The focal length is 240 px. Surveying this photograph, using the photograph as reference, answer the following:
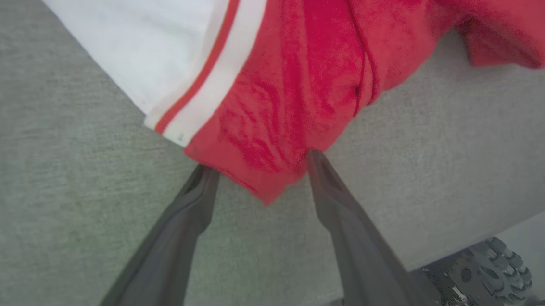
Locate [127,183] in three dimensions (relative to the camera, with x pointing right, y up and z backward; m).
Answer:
(-0.062, -0.013, -0.102)

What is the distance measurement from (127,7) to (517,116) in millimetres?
239

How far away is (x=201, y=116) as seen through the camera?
9.8cm

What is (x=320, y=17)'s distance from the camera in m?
0.10

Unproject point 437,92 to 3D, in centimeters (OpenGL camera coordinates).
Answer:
(9.7, 3.5, -13.5)

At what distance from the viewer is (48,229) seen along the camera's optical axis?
0.316ft

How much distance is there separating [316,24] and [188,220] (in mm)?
97

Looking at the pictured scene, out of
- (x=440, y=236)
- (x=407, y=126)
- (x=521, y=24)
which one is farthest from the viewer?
(x=440, y=236)

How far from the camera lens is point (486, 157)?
15.2 centimetres

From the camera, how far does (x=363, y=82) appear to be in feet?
0.35

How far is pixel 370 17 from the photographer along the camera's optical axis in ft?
0.33

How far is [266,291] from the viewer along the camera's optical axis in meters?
0.13

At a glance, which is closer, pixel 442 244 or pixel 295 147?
pixel 295 147

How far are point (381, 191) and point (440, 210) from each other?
1.96 inches

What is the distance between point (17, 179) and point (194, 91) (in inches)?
3.17

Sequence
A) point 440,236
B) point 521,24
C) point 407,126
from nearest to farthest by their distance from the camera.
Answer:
point 521,24 < point 407,126 < point 440,236

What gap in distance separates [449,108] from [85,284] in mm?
208

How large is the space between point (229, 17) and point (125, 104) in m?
0.06

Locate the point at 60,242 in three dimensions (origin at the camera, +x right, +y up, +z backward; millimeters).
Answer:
(-88, -38, -98)

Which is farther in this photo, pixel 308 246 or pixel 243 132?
pixel 308 246

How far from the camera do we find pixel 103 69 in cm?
9.7

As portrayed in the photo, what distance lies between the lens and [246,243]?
0.12 meters
